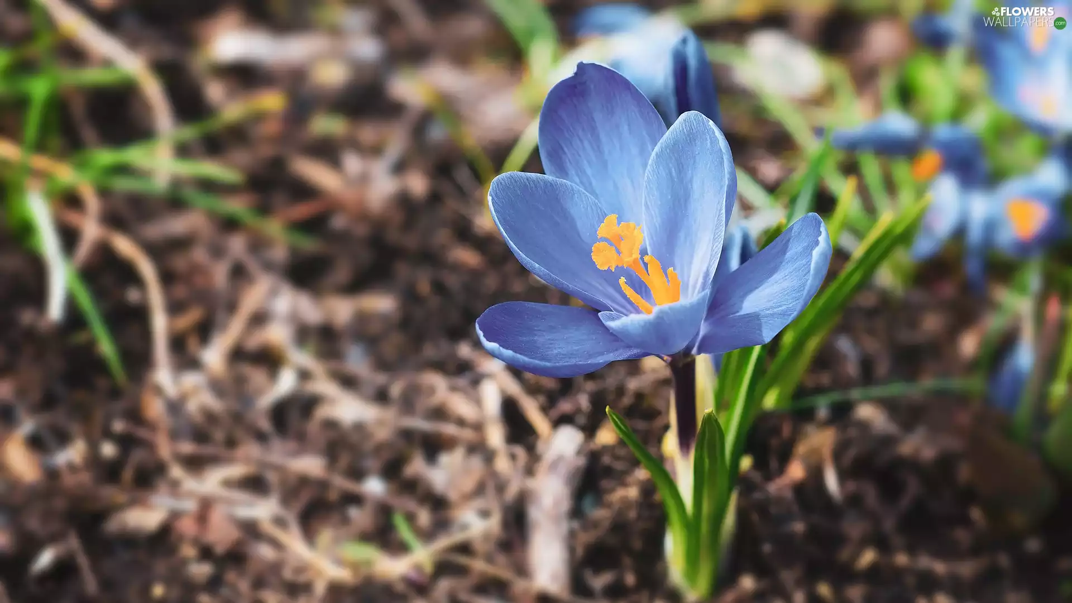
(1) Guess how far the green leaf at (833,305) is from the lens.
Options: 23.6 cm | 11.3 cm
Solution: 23.6 cm
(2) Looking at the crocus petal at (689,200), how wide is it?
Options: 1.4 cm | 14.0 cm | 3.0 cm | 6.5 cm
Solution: 1.4 cm
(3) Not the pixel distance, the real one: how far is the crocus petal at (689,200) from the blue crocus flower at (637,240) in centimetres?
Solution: 1.1 cm.
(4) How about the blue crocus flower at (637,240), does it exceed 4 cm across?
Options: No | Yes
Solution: Yes
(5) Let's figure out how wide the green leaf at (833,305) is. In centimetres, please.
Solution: 0.5 cm.
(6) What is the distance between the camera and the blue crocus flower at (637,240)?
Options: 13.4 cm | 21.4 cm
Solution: 21.4 cm
